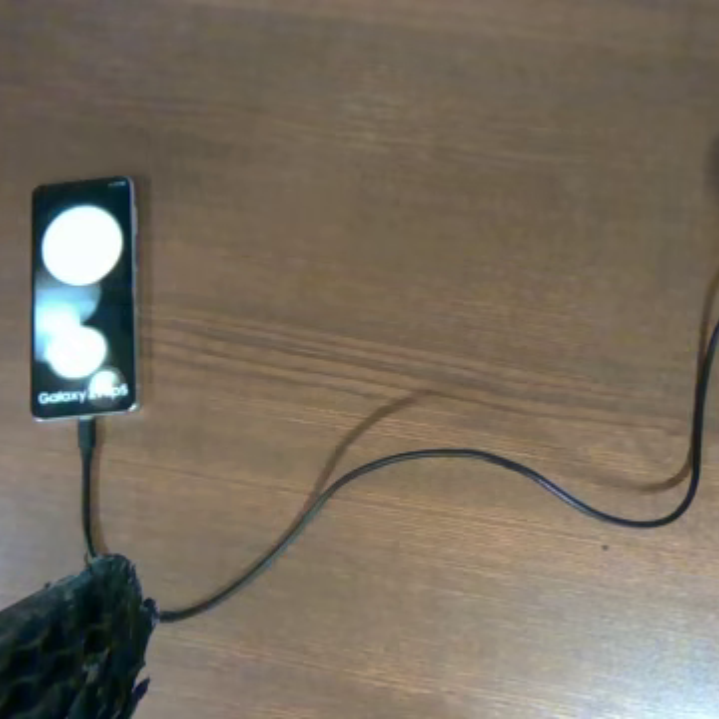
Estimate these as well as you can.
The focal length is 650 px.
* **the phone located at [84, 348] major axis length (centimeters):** 16.8
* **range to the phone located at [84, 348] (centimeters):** 43.3
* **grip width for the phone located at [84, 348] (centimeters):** 7.2
